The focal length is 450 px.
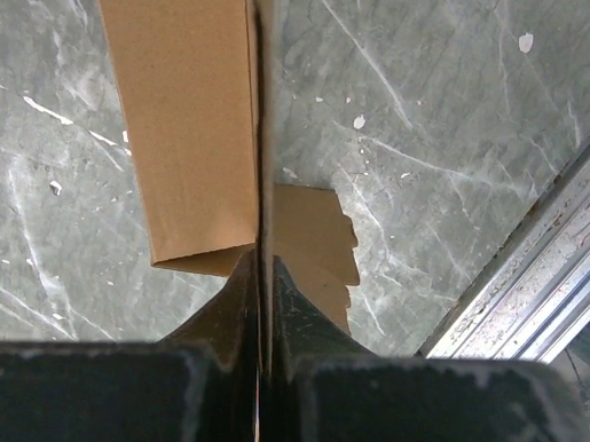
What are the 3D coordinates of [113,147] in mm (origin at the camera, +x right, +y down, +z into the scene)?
(-112, -46, 269)

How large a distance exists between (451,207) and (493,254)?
0.164ft

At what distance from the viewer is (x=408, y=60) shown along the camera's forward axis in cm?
26.4

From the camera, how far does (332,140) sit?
0.279m

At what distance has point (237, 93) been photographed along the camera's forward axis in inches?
6.70

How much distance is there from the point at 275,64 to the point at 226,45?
10.4 cm

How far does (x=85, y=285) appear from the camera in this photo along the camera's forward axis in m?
0.304

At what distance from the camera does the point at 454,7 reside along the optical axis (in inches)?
10.05

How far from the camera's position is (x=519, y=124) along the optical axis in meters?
0.286

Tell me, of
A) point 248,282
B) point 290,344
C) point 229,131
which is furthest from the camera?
point 229,131

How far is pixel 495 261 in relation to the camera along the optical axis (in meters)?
0.324

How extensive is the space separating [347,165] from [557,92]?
0.443 ft

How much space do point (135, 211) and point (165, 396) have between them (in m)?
0.271

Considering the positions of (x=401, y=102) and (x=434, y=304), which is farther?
(x=434, y=304)

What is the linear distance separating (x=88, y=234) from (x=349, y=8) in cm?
21.5

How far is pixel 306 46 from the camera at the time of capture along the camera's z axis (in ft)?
0.840

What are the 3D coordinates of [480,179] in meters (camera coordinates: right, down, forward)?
(0.120, -0.027, 0.298)

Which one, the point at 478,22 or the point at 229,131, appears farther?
the point at 478,22

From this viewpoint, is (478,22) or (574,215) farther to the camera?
(574,215)

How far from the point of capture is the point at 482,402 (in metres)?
0.034

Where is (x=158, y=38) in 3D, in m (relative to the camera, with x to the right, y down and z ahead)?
(-0.048, -0.064, 0.153)

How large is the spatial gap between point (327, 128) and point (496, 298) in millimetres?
179

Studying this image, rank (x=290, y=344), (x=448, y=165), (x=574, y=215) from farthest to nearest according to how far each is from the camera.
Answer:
(x=574, y=215), (x=448, y=165), (x=290, y=344)
